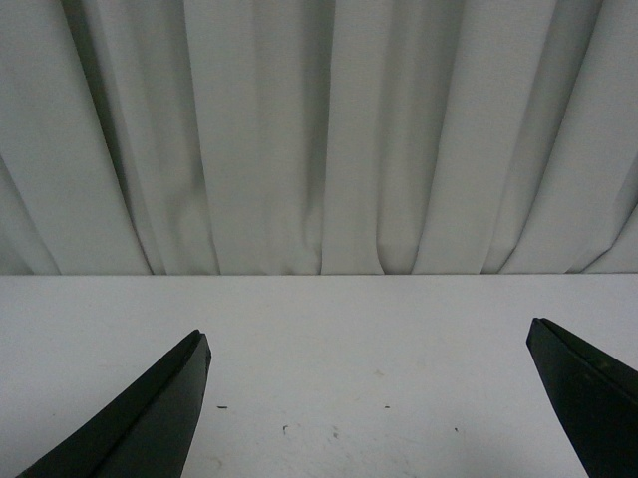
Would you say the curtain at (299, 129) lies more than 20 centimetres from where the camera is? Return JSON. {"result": true}
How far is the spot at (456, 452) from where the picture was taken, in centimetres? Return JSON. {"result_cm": 34.1}
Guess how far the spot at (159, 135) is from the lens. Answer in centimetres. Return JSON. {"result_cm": 44.6}
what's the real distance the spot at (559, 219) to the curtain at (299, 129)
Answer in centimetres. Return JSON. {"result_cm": 34.9}
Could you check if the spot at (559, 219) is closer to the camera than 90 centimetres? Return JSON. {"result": true}
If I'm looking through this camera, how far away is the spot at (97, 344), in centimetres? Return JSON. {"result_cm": 46.1}
